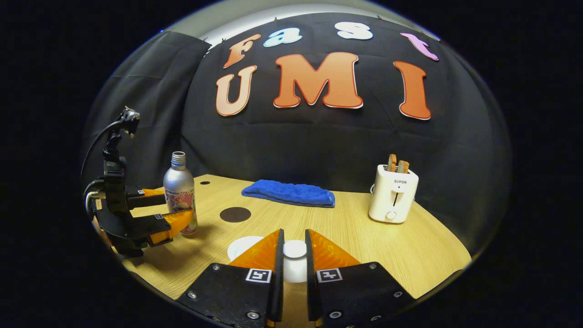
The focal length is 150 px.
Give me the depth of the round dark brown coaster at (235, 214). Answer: 15.0 inches
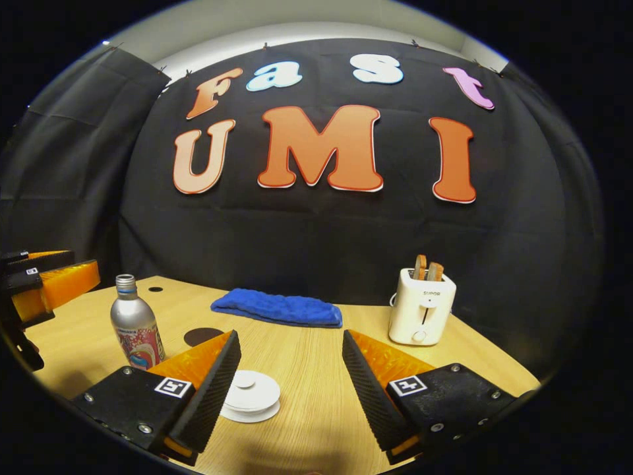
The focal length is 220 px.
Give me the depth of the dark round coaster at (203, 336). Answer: 13.5 inches
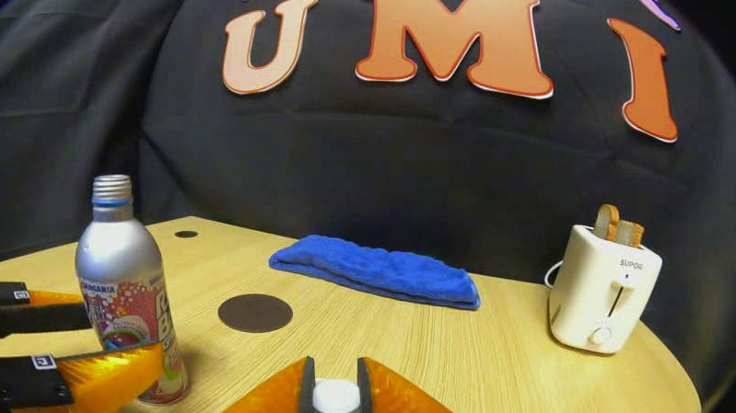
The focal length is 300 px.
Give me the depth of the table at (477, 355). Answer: 10.8 inches
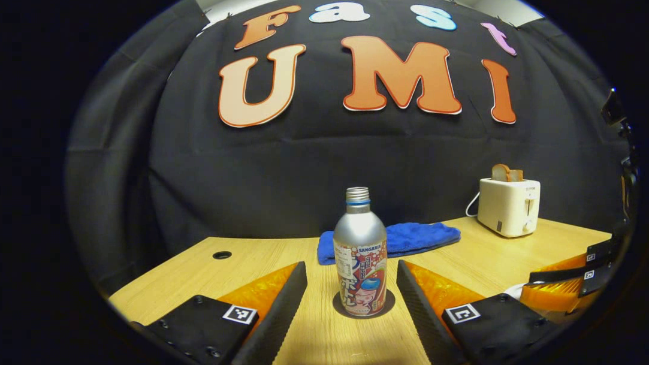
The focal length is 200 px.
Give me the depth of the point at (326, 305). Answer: 8.1 inches
